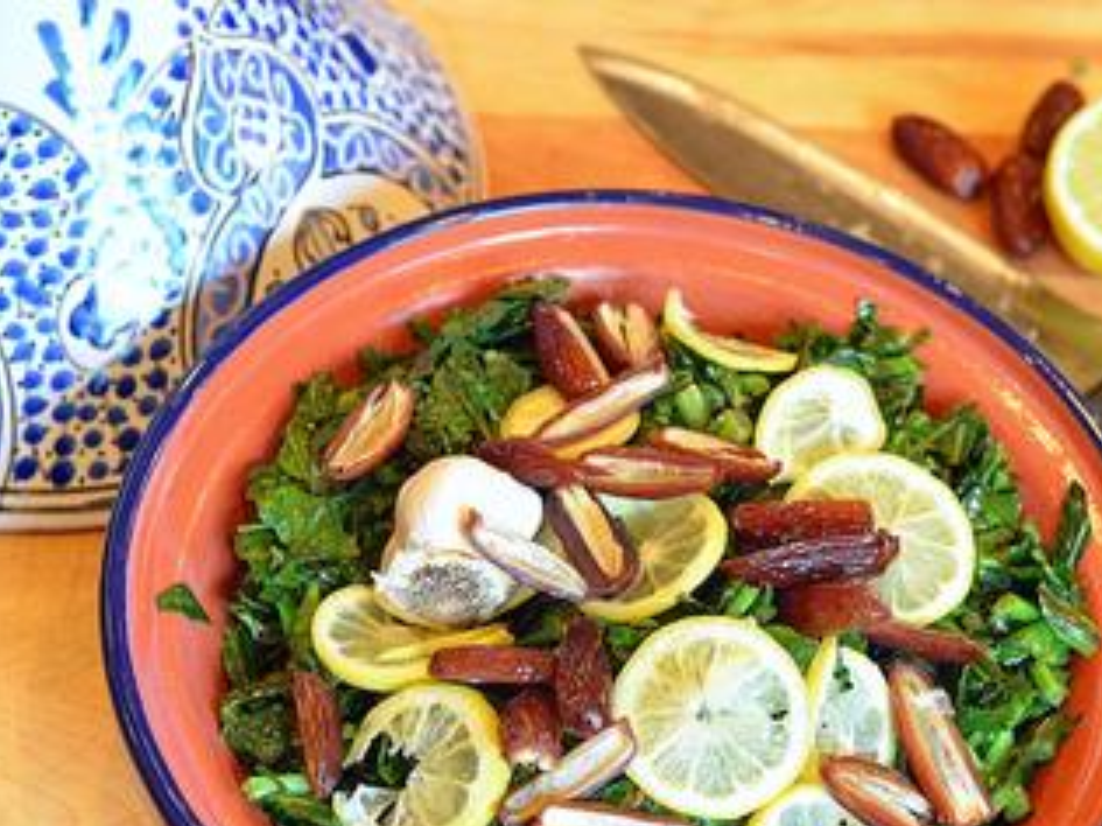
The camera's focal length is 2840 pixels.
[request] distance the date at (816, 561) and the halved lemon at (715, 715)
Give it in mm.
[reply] 48 millimetres
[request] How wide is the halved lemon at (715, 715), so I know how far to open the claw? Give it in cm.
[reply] 4.7 centimetres
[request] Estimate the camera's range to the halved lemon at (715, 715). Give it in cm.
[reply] 66.5 centimetres
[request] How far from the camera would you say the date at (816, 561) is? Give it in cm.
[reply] 68.5 centimetres
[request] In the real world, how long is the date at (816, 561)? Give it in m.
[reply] 0.042 metres
